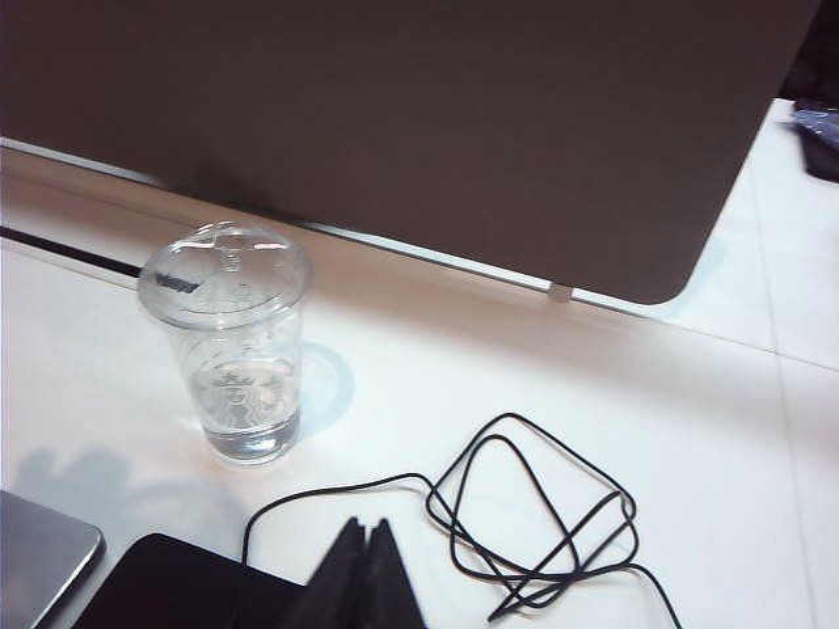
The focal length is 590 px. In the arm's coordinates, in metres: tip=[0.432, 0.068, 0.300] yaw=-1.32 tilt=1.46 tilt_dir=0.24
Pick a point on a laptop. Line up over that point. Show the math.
Laptop: at (34, 549)
Where the gripper would land: below the picture
Offset right in the picture ≈ -0.195 m
Offset up in the picture ≈ 0.128 m
Picture right, in the arm's axes = (cos(yaw), sin(yaw)) = (cos(-1.32), sin(-1.32)) = (0.248, -0.969)
Picture up, in the arm's axes = (-sin(yaw), cos(yaw)) = (0.969, 0.248)
Move = offset right × picture right + offset up × picture up = -0.195 × (0.248, -0.969) + 0.128 × (0.969, 0.248) = (0.076, 0.221) m
Goal = tip + move = (0.432, 0.068) + (0.076, 0.221) = (0.508, 0.289) m
Distance to move = √(0.076² + 0.221²) = 0.234 m
Lined up to begin with (within 0.02 m)? 0.234 ≥ 0.02, so no
